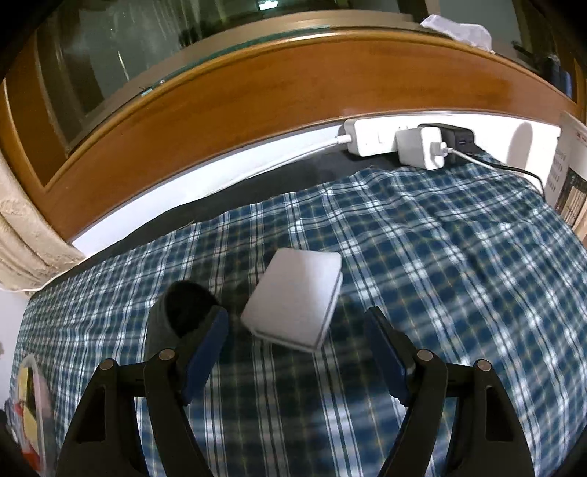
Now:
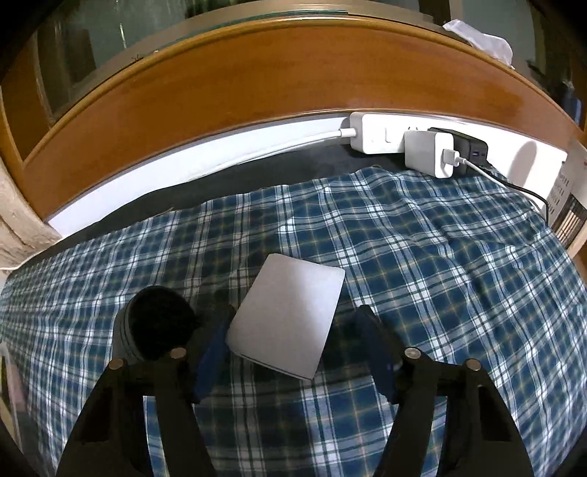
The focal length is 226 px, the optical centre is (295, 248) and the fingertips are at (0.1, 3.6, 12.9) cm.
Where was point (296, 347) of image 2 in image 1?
[303, 323]
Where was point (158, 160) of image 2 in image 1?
[175, 180]
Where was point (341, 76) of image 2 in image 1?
[333, 88]
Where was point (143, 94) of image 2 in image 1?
[154, 122]
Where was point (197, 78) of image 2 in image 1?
[202, 104]
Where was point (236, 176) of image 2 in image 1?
[246, 188]
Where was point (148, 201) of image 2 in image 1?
[169, 217]
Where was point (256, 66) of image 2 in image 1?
[254, 88]
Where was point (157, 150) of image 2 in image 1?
[173, 171]
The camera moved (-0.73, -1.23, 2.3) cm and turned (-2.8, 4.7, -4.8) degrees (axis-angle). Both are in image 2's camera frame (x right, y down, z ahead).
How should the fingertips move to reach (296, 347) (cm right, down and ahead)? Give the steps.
In image 1: (303, 323)
Lens distortion: too large to triangulate
Estimated depth ≈ 9.5 cm
Right of the camera ≈ 0.0 cm
Down from the camera ≈ 4.4 cm
From the fingertips = (right, down, depth) - fingertips = (0.0, 4.4, 9.5) - (0.1, 3.6, 12.9) = (-0.1, 0.8, -3.4) cm
Between the fingers? maybe
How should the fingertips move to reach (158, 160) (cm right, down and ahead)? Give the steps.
In image 1: (175, 180)
Lens distortion: too large to triangulate
Estimated depth ≈ 21.4 cm
Right of the camera ≈ -15.9 cm
Down from the camera ≈ -10.2 cm
From the fingertips = (right, down, depth) - fingertips = (-15.9, -10.2, 21.4) - (0.1, 3.6, 12.9) = (-16.0, -13.8, 8.5) cm
Between the fingers? no
